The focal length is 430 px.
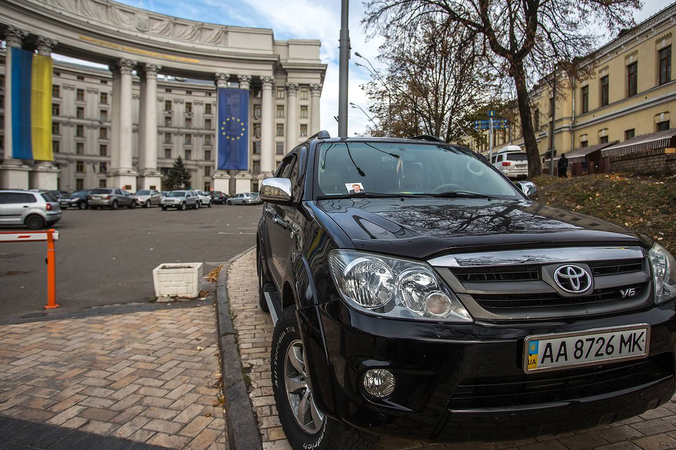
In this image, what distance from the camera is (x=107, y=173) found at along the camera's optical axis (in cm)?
5508

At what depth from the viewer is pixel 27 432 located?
281cm

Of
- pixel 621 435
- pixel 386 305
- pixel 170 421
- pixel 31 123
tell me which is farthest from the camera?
pixel 31 123

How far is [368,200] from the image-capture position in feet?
9.10

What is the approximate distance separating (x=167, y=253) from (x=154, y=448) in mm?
9166

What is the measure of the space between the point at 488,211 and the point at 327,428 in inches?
56.9

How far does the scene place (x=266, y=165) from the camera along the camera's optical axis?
67741 mm

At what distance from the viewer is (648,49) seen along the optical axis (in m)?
24.8

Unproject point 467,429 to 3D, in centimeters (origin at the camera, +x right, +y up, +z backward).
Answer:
(50, -79, -167)

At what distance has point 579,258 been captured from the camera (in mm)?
1869

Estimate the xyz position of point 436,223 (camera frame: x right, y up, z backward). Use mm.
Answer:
(492, 8, -2132)

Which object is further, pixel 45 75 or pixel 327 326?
pixel 45 75

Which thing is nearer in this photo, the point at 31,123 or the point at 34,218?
the point at 34,218

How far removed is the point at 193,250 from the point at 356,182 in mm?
9678

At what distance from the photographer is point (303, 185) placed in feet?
10.0

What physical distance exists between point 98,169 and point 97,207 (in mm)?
47869

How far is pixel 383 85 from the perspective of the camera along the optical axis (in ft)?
72.4

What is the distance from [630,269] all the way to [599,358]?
0.52 meters

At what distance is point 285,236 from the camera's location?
312 cm

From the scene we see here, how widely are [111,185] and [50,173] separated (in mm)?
8491

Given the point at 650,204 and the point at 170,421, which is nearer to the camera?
the point at 170,421

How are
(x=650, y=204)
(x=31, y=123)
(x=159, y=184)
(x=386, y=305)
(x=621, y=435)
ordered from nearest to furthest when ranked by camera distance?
(x=386, y=305), (x=621, y=435), (x=650, y=204), (x=31, y=123), (x=159, y=184)

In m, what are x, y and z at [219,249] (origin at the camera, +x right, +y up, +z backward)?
(-3.25, -0.67, -12.02)
